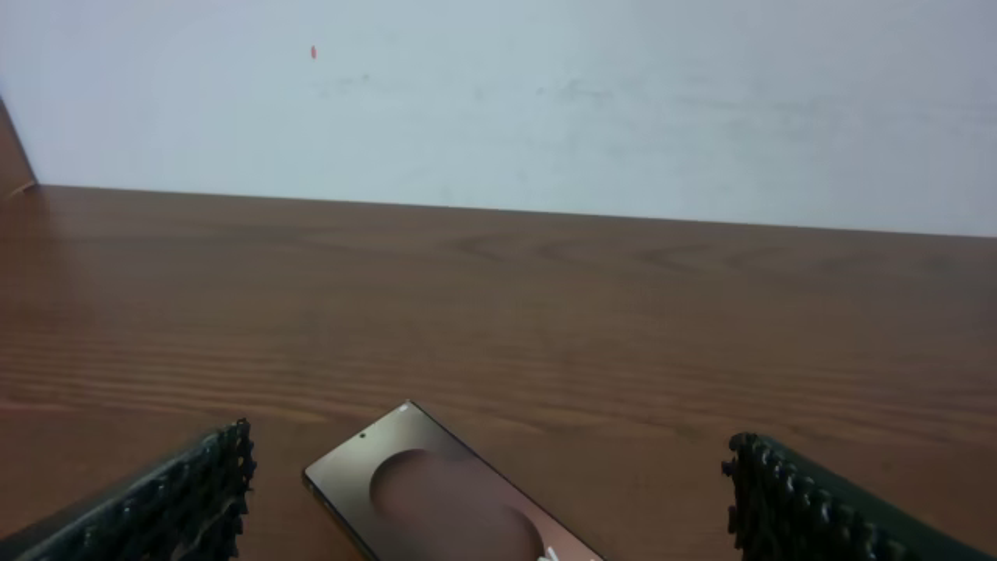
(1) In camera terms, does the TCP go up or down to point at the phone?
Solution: down
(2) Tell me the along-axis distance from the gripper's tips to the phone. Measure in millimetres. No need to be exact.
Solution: 113
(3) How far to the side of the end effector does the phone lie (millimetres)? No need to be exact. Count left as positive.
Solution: +40
